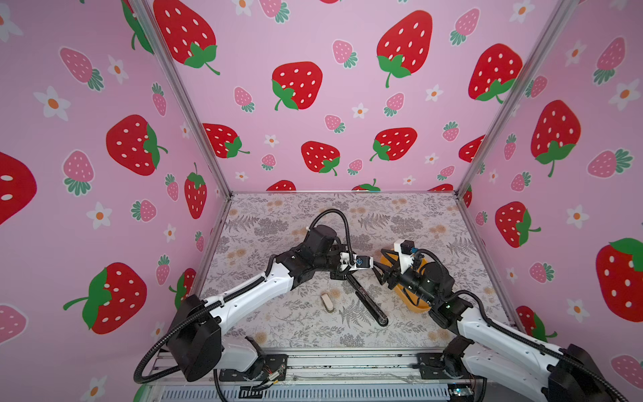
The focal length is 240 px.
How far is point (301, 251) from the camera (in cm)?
62.4
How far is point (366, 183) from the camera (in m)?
1.247
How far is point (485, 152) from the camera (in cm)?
106.1
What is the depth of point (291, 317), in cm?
85.8
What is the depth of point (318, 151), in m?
1.096
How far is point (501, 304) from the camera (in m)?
0.901
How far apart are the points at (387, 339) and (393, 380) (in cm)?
11.3
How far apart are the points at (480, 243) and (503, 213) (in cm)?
19.7
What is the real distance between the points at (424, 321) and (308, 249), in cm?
52.9
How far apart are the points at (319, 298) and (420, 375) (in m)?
0.395
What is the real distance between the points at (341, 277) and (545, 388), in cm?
46.6
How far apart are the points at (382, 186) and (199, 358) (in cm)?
105.4
